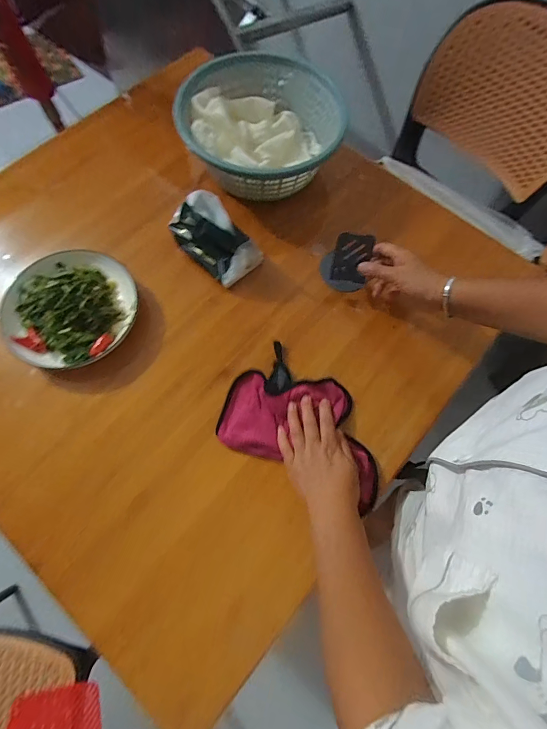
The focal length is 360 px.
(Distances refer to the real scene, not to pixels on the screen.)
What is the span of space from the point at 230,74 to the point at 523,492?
0.826 m

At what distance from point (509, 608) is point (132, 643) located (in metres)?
0.426

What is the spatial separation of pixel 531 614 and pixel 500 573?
2.2 cm

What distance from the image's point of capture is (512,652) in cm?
17.4

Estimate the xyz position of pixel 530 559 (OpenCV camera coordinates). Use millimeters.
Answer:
(129, 98, 180)

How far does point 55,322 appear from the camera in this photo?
1.791 ft

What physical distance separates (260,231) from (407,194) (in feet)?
1.000

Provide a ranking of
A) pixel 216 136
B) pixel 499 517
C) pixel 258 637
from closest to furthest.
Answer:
pixel 499 517, pixel 258 637, pixel 216 136

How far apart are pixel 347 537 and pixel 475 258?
0.604 m

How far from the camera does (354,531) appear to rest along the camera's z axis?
1.401 ft

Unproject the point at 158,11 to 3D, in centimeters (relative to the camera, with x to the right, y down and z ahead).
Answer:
(-41.4, -127.1, 129.4)

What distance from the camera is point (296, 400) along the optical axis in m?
0.548

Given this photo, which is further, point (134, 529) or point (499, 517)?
point (134, 529)

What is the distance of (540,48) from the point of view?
0.873m

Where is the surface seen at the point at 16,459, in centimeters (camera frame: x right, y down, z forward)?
(-36.0, 13.3, 50.3)

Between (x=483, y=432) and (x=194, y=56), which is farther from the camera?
(x=194, y=56)

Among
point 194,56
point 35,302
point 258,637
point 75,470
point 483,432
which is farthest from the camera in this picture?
point 194,56

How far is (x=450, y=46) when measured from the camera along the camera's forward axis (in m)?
0.928

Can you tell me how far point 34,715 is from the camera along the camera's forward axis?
645 mm

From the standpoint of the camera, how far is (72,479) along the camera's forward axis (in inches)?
19.80

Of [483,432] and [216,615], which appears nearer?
[483,432]

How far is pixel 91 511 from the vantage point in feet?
1.598

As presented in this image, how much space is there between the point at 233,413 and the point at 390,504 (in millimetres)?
415
